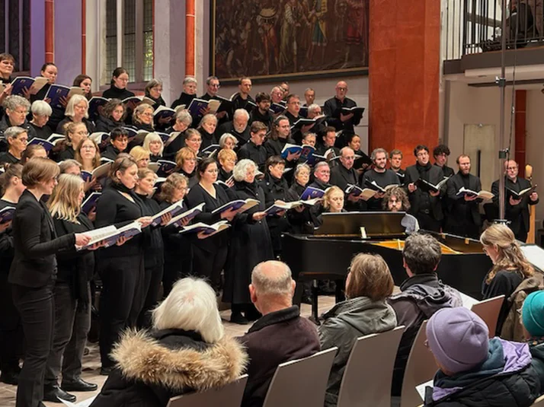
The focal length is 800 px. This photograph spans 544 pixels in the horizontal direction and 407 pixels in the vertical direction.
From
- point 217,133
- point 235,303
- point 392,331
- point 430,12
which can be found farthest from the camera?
point 430,12

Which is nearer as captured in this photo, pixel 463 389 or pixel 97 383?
pixel 463 389

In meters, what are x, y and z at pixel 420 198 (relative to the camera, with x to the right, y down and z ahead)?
(1.76, -0.06, 9.46)

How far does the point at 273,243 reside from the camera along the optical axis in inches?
309

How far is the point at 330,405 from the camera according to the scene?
361 cm

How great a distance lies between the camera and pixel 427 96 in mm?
11359

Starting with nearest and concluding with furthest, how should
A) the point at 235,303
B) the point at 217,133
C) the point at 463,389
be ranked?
1. the point at 463,389
2. the point at 235,303
3. the point at 217,133

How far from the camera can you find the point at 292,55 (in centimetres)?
1320

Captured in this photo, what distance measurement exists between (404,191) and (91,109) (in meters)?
3.51

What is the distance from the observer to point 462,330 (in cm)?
254

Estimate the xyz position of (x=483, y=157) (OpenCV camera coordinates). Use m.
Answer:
(3.32, -0.73, 12.59)

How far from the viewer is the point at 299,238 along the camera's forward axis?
22.7 ft

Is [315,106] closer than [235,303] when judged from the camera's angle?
No

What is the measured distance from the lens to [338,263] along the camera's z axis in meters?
6.67

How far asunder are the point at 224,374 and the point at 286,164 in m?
6.49

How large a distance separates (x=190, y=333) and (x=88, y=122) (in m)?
5.56

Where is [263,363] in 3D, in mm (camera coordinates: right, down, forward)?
(-34, 618, 3092)

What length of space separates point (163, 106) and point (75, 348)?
163 inches

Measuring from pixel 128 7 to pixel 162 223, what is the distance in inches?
441

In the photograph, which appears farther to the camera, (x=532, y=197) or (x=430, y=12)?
(x=430, y=12)

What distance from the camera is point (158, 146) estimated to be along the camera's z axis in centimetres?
727

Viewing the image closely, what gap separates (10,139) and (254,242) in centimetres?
235

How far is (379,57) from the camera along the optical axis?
11625 millimetres
